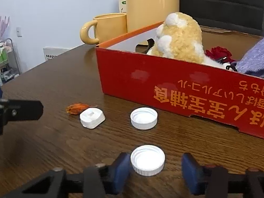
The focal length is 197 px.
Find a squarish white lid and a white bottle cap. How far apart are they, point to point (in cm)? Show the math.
Squarish white lid: at (93, 117), depth ~ 21.9 cm
White bottle cap: at (147, 159), depth ~ 16.8 cm
Difference across the image ~ 7.4 cm
Depth difference = 21.9 - 16.8 = 5.1 cm
Straight-line distance = sqrt(difference across the image**2 + depth difference**2) = sqrt(7.4**2 + 5.1**2) = 9.0 cm
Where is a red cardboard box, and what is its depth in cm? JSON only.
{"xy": [221, 102], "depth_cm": 19.7}
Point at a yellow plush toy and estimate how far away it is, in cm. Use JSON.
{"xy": [181, 38], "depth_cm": 20.6}
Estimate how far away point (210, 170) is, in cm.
9.2
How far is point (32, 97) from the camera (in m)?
0.281
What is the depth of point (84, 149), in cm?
19.0
